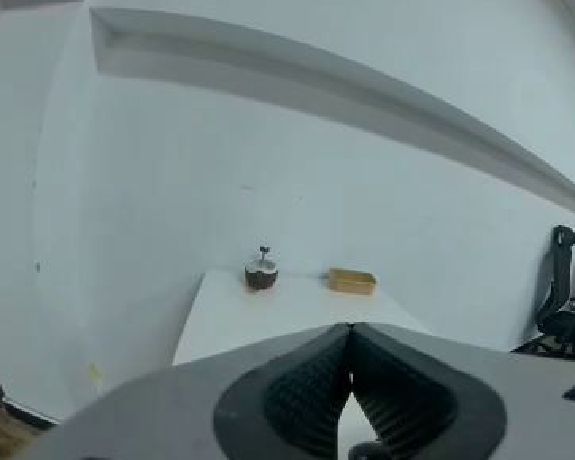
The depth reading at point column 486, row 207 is ninety-seven centimetres.
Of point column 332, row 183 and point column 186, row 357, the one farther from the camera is point column 332, row 183.
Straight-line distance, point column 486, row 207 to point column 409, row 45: ninety-one centimetres.
